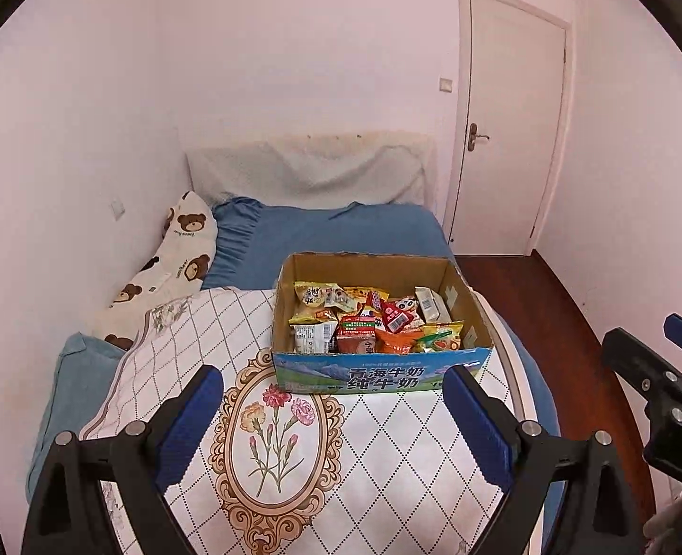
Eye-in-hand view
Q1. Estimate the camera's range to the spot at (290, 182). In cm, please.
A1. About 167.6cm

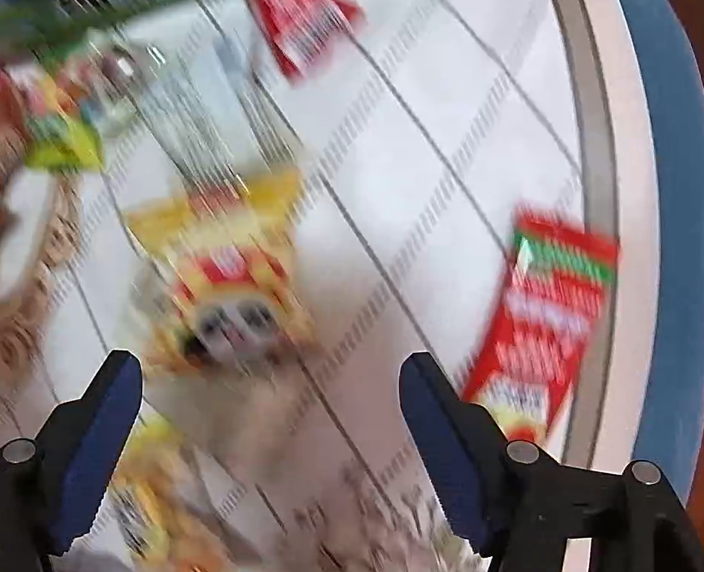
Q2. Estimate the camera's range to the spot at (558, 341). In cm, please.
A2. About 20.9cm

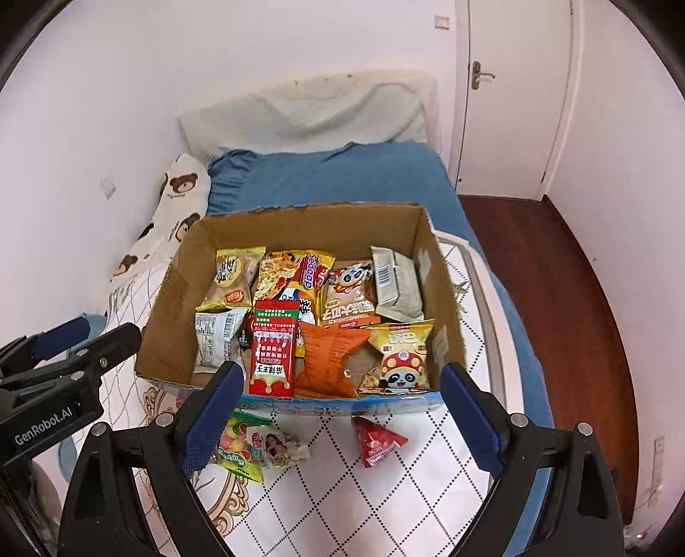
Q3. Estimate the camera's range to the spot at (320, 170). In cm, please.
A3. About 123.0cm

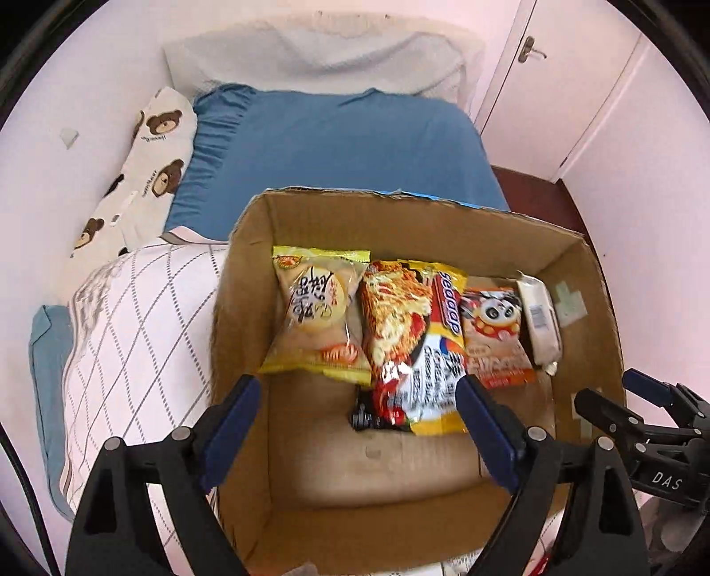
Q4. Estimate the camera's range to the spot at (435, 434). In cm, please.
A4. About 22.6cm

